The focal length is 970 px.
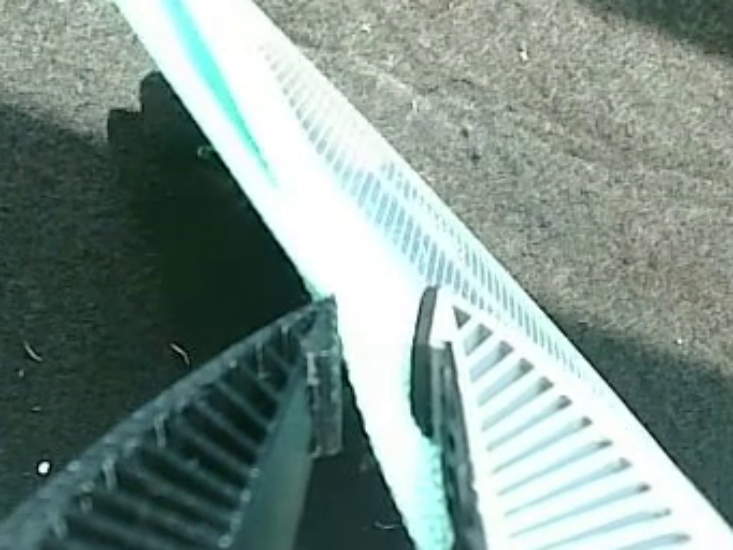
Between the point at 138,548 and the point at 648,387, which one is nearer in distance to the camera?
the point at 138,548

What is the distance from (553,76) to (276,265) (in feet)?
0.344

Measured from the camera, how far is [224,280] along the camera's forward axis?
28.0cm

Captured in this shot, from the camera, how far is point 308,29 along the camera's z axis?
28.0 centimetres

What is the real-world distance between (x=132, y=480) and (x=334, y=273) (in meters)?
0.056

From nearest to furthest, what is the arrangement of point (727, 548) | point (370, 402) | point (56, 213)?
1. point (727, 548)
2. point (370, 402)
3. point (56, 213)

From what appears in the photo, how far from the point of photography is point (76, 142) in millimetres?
267

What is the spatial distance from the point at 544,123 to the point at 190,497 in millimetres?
224

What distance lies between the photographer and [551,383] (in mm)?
118

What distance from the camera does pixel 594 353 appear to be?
30.6 centimetres

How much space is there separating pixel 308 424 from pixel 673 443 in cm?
22.0

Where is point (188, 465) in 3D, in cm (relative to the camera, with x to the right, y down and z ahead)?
(-1.8, 1.9, 10.4)

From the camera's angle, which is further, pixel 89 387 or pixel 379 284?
pixel 89 387

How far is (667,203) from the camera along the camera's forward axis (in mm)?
311

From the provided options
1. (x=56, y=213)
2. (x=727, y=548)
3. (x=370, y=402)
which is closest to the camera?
(x=727, y=548)

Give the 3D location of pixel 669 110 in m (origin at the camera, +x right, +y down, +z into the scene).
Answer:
(0.099, -0.053, 0.308)

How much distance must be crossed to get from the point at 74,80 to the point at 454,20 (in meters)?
0.111

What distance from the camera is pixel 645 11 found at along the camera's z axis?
30.3cm

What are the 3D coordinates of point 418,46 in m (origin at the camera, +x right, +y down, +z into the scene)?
(0.015, -0.069, 0.289)

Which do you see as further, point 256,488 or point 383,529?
point 383,529

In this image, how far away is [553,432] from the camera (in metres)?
0.108

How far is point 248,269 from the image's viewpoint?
0.280 meters

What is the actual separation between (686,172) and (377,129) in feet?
0.347
